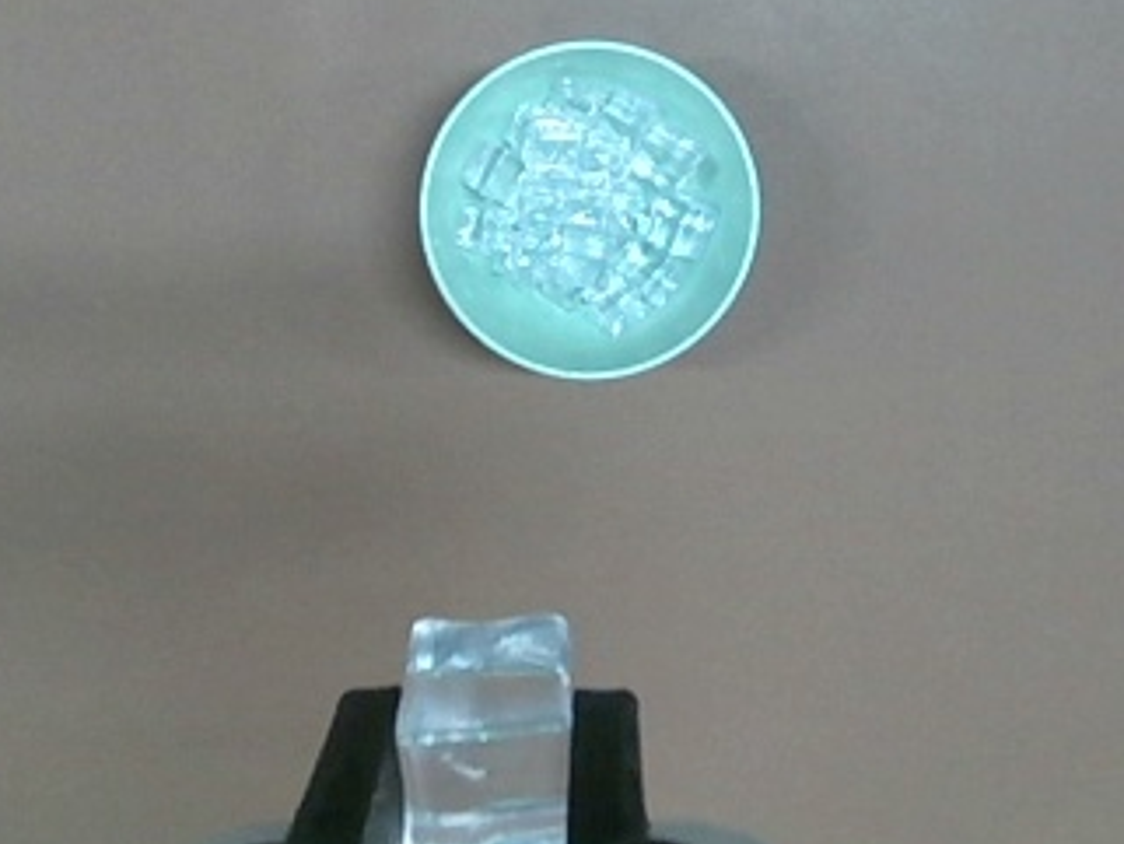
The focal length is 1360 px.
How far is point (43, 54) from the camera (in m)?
0.571
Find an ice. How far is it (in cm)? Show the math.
Position in the image: (484, 719)
Edge pixels: (400, 752), (569, 752)
Span in the image = 569 - 400 = 169 px
Physical span ≈ 1.8 cm
Distance = focal length · physical span / span in the image = 1360 · 1.8 / 169 = 14.5 cm
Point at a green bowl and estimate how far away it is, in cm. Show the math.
Position in the image: (547, 337)
Edge pixels: (421, 211), (758, 211)
Span in the image = 758 - 421 = 337 px
Physical span ≈ 13.5 cm
Distance = focal length · physical span / span in the image = 1360 · 13.5 / 337 = 54.5 cm
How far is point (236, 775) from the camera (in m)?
0.618
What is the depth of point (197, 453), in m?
0.597
